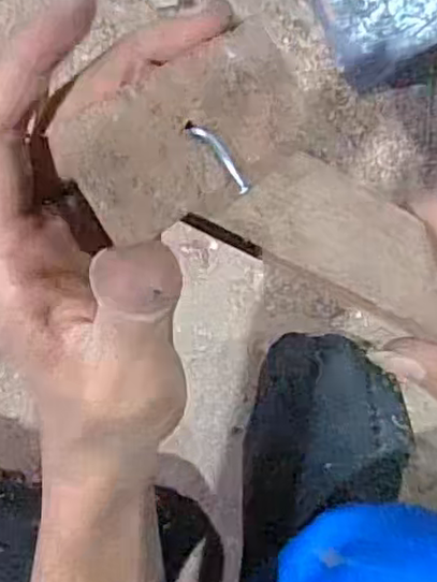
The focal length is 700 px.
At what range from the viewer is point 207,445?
457 millimetres

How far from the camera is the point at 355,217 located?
22.5 centimetres

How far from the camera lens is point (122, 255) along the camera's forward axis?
165 mm

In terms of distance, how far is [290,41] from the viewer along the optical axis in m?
0.438

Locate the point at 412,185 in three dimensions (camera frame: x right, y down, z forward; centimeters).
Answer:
(12.1, -6.8, 45.4)

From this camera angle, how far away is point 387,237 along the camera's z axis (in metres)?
0.233

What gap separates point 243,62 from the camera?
0.191 metres

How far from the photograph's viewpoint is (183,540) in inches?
18.24

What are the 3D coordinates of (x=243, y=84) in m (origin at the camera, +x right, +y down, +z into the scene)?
(0.006, -0.056, 0.190)

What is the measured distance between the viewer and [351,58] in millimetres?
441

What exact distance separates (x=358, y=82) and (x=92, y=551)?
1.065 ft

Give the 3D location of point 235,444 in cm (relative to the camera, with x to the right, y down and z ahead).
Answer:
(0.9, 9.8, 45.9)

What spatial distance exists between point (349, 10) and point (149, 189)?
317 mm

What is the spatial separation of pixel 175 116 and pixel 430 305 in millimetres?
114

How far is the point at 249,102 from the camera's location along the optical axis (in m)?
0.191

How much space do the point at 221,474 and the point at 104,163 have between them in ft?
1.093
